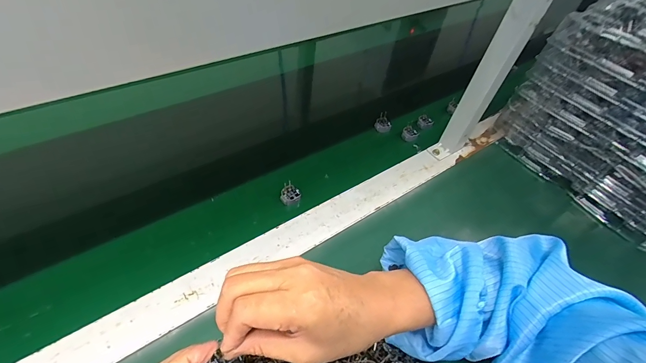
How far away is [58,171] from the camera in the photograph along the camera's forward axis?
59.3cm

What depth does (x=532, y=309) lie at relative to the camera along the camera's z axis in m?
0.284

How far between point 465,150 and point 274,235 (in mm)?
353

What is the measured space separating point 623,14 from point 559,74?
0.087m

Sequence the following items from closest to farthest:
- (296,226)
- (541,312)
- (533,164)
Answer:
(541,312)
(296,226)
(533,164)

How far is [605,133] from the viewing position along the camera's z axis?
1.437 ft

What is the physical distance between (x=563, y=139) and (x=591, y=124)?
0.041 metres

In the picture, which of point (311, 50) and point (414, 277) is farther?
point (311, 50)

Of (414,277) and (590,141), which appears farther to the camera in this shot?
(590,141)

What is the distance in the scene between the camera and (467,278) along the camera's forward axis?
0.908 feet

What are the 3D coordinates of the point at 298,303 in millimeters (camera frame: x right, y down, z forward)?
(-15, 77, 209)

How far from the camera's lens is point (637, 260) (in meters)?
0.481

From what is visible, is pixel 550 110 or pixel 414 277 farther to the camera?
pixel 550 110

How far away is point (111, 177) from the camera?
2.111 feet

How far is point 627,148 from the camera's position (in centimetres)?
42.4

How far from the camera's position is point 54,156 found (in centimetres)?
58.2

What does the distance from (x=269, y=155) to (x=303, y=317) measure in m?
0.612

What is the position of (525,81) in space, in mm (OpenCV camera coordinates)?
(307, -152, 497)

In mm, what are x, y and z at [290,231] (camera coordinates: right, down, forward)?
(-41, 64, 423)

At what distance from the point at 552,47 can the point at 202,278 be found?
0.545m

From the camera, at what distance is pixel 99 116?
0.595 meters

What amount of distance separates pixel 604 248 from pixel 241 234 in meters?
0.542

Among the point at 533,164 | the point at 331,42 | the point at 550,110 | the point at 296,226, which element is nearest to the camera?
the point at 296,226
